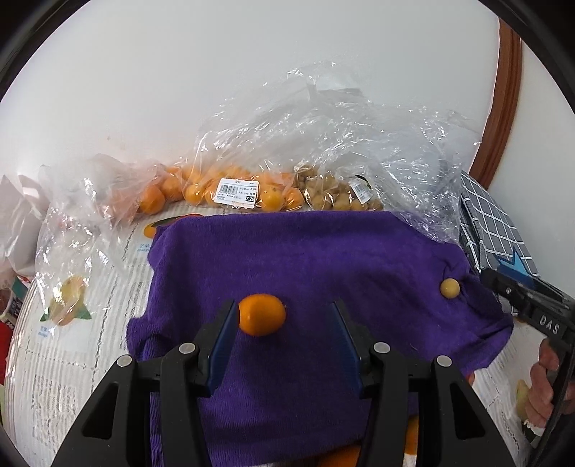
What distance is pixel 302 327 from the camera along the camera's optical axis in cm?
17.2

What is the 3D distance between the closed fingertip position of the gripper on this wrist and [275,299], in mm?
31

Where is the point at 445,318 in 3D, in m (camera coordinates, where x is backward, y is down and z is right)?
(-0.179, 0.073, 0.167)

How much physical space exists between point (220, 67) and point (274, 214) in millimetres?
251

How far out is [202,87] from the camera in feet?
0.834

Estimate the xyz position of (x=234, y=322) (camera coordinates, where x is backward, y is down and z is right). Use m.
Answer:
(-0.103, 0.036, -0.025)

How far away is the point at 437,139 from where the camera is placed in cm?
18.0

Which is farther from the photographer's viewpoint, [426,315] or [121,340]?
[426,315]

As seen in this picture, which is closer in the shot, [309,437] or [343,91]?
[309,437]

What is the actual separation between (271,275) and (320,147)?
210 millimetres

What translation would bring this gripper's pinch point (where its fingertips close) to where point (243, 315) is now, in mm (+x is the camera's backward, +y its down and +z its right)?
(-18, 12, -29)

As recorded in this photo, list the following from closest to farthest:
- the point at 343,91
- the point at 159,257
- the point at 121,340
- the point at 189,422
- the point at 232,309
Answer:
the point at 189,422
the point at 232,309
the point at 121,340
the point at 159,257
the point at 343,91

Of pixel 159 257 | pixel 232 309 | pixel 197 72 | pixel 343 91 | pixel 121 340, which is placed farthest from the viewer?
pixel 343 91

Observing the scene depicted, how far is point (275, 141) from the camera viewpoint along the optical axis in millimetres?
302

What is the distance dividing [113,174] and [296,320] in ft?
0.904

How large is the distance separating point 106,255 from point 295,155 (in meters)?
0.289

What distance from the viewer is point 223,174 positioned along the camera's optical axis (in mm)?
290

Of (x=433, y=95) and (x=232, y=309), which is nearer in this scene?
(x=232, y=309)

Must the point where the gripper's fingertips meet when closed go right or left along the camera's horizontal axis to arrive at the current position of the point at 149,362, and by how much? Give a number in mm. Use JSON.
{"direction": "left", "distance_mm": 53}

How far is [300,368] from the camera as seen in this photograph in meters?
0.145

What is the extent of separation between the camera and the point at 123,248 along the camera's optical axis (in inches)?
8.40

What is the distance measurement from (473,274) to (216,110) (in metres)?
0.422

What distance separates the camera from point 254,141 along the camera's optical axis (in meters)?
0.297

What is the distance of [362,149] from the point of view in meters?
0.280

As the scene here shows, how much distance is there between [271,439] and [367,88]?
47.5cm

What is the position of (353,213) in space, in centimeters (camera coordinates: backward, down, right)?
(-25.0, -4.2, 7.9)

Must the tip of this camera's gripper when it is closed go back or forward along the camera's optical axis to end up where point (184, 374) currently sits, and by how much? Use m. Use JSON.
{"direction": "back", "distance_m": 0.071}
